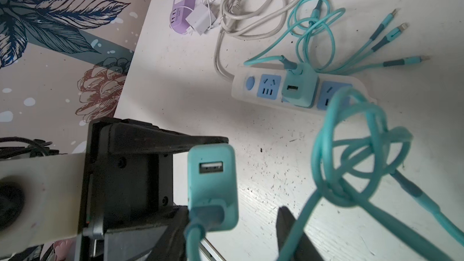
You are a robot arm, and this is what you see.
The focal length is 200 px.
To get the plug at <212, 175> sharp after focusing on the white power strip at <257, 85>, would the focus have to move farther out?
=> no
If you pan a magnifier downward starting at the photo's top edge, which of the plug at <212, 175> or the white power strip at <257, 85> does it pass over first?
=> the white power strip
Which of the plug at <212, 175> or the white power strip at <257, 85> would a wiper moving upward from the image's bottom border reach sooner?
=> the plug
